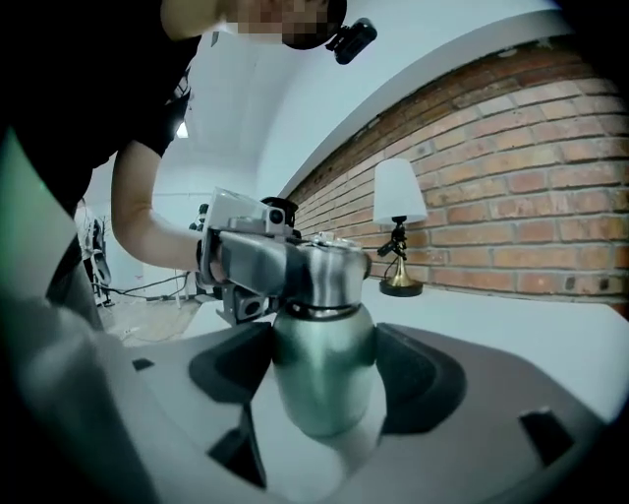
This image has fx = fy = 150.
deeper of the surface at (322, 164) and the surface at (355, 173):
surface at (322, 164)
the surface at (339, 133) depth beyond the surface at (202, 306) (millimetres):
255
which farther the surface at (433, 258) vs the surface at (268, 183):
surface at (268, 183)
